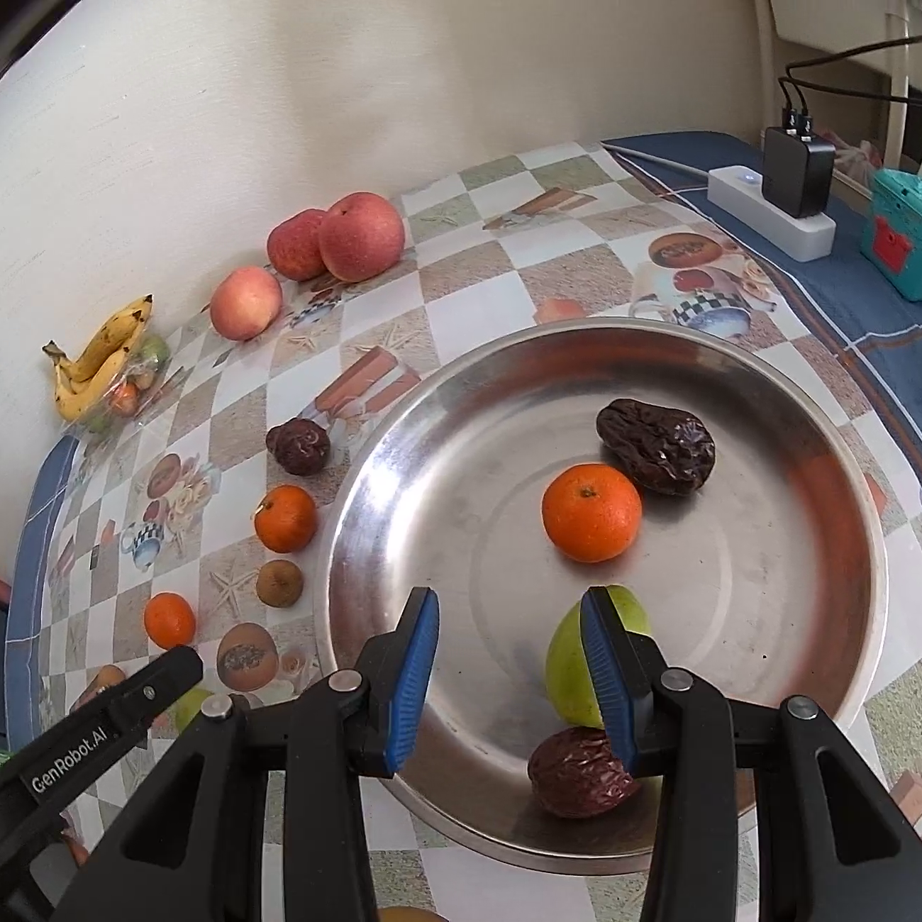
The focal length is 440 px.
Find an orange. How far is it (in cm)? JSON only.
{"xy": [592, 507], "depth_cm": 15.6}
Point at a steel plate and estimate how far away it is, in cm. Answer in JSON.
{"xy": [757, 577], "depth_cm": 15.7}
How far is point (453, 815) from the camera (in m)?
0.117
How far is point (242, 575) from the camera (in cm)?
22.2
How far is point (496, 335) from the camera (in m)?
0.247
